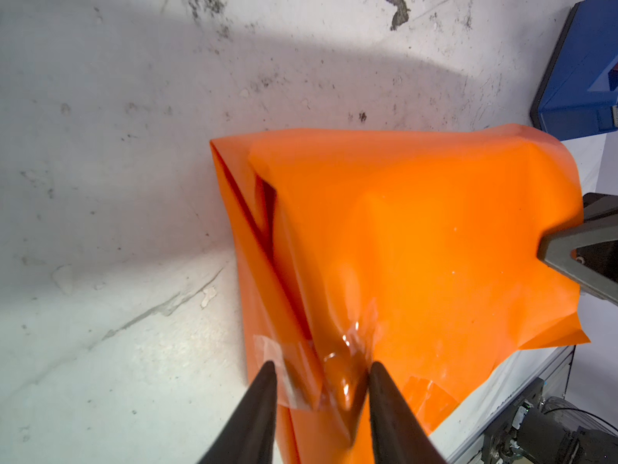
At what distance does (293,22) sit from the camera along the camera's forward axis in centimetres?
13.7

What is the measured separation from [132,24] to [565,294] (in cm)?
28.1

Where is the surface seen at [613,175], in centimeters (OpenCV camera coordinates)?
(58.7, -10.2, 46.6)

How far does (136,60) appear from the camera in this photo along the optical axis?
10.9 centimetres

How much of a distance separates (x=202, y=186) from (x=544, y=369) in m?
0.668

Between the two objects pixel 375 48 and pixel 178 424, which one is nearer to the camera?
pixel 178 424

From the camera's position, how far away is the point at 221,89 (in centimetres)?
12.6

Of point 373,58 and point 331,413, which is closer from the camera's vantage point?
point 331,413

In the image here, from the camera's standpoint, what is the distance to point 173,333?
13.5 cm

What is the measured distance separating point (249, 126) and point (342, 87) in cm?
6.4

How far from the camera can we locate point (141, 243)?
122mm

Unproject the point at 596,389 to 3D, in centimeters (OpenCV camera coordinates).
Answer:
(65.0, 33.2, 55.3)

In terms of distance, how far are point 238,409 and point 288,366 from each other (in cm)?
2.0

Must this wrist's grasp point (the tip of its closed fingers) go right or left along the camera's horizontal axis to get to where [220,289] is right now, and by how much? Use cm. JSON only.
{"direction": "left", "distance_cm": 5.2}

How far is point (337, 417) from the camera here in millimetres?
83

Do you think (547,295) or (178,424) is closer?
(178,424)

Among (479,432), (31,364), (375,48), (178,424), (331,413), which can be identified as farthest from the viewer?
(479,432)

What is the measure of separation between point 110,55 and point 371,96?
0.447ft

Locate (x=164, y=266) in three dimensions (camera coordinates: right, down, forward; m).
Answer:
(-0.068, 0.015, 0.128)

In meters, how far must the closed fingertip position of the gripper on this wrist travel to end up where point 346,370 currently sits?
0.016

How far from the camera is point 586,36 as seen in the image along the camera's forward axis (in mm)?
266

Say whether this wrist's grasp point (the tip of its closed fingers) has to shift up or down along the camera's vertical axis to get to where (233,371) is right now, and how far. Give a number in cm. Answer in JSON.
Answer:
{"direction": "down", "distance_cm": 2.5}

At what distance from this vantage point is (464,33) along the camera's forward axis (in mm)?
205

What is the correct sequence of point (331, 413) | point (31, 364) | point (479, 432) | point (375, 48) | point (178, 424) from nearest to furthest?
point (331, 413)
point (31, 364)
point (178, 424)
point (375, 48)
point (479, 432)

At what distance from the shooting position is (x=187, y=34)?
116 millimetres

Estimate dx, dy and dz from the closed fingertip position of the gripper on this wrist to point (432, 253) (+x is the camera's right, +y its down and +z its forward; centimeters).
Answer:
(5.0, -4.1, 1.9)

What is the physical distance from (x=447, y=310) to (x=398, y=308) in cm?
3.6
